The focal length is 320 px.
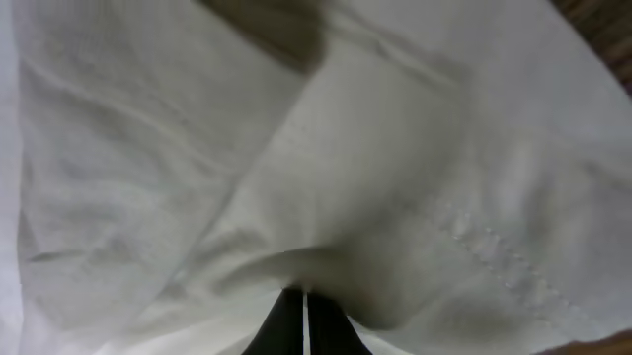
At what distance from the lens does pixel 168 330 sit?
4.74 inches

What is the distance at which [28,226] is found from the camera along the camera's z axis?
105mm

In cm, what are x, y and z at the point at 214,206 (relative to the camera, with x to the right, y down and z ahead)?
(-2.8, 0.9, 9.1)

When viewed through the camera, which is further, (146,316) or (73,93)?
(146,316)

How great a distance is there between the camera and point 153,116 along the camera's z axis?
0.268 feet

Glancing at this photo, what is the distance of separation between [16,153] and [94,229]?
30 millimetres

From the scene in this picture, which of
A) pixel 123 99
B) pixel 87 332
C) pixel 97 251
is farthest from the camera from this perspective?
pixel 87 332

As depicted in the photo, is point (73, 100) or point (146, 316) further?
point (146, 316)

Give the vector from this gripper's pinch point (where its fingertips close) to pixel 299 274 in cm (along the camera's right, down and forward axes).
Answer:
(-0.4, -0.6, 0.0)

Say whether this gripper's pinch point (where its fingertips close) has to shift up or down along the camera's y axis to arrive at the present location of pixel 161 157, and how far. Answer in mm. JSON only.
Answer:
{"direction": "up", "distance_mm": 40}

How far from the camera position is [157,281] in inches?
4.19

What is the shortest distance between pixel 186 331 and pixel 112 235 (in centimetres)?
4.8

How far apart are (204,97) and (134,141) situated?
2.4cm

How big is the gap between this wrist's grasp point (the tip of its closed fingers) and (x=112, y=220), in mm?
65

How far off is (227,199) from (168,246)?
27 millimetres

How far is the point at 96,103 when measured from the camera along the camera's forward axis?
82 millimetres

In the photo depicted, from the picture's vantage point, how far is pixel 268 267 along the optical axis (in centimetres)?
9.6

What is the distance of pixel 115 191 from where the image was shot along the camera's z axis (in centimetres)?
9.2

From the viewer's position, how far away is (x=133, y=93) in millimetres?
81

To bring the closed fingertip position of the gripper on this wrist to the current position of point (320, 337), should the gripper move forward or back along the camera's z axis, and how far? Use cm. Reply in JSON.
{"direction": "back", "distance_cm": 3.3}

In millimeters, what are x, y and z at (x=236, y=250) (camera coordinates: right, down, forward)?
(-23, 22, 96)

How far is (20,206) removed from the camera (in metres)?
0.101

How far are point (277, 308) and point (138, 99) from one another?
62 mm

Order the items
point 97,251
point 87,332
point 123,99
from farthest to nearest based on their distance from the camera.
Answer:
point 87,332
point 97,251
point 123,99

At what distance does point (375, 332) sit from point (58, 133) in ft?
0.358

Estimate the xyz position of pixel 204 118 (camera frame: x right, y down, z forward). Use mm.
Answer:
(-27, -14, 80)
